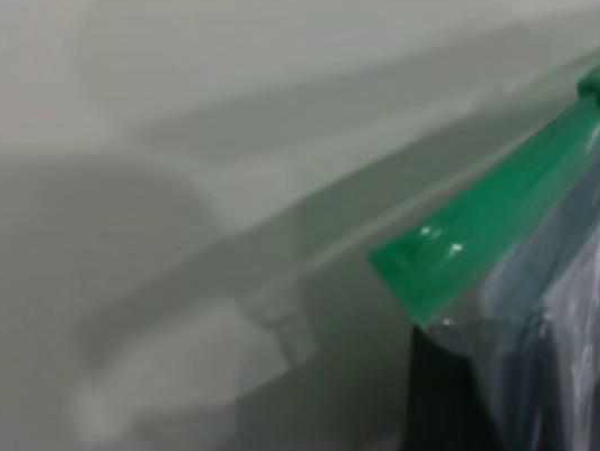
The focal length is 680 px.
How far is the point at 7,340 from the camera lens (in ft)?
0.335

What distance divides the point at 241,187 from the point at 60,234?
32 millimetres

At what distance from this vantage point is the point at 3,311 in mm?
102

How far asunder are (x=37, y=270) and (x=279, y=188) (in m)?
0.044

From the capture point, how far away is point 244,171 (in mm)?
123

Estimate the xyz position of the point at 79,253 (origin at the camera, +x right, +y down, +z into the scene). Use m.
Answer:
(-0.035, 0.004, 0.110)

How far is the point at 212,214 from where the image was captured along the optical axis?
4.73 inches

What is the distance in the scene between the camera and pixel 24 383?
0.339 ft

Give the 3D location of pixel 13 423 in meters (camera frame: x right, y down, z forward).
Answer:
(-0.042, 0.029, 0.102)

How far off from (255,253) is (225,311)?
0.47 inches

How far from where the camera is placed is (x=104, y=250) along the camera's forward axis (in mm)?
111

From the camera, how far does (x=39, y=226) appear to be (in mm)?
107

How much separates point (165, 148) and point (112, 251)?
19 mm

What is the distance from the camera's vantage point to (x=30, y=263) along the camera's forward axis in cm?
10.6

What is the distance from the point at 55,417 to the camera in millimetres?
106

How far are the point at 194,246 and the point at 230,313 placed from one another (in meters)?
0.013

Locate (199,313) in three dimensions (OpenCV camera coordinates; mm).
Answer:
(-17, 15, 118)
